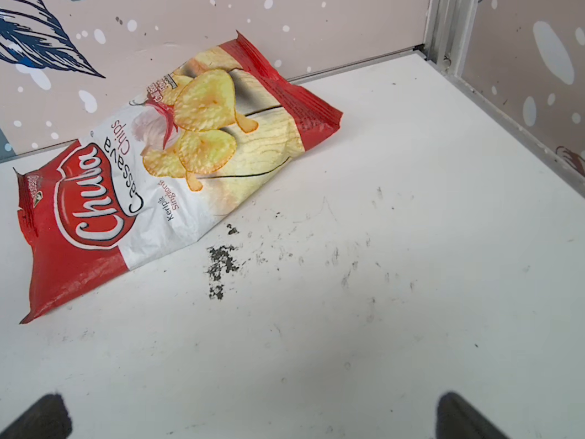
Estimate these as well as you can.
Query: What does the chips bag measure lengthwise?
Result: 10.1 inches
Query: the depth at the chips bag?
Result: 12.7 inches
